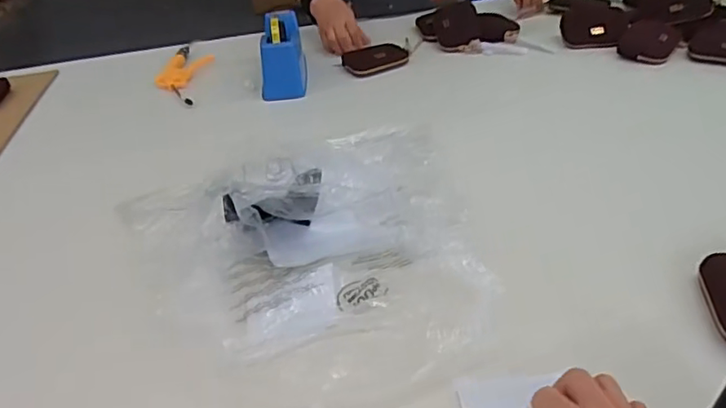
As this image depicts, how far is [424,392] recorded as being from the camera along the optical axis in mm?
478

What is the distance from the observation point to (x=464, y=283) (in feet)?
1.749

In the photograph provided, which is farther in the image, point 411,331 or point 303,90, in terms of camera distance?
point 303,90

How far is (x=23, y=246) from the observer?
2.308 feet

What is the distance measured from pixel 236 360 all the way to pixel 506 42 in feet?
2.509

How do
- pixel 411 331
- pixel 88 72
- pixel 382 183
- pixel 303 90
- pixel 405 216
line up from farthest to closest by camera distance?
pixel 88 72 > pixel 303 90 > pixel 382 183 > pixel 405 216 > pixel 411 331

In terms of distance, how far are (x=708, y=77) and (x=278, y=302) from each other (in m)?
0.746

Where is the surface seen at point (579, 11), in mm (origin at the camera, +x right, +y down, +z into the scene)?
(386, -344, 1045)

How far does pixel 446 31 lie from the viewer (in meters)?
1.057

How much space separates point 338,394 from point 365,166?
35.0 cm

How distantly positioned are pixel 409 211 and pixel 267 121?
1.140ft

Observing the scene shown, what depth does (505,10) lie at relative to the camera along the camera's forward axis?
115.2 centimetres

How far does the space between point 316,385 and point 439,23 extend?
76.5 centimetres

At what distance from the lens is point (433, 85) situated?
3.213 feet

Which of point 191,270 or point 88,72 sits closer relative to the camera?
point 191,270

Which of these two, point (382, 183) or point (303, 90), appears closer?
point (382, 183)

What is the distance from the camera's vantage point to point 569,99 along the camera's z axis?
93.1 cm

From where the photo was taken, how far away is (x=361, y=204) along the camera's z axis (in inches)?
27.16

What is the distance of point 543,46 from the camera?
1011 millimetres

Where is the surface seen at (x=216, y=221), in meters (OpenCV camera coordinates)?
(-0.159, 0.019, 0.638)

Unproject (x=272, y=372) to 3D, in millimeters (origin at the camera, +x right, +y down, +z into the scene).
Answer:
(-79, 146, 509)

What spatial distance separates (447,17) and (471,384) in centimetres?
75.7

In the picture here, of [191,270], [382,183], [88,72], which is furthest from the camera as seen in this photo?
[88,72]
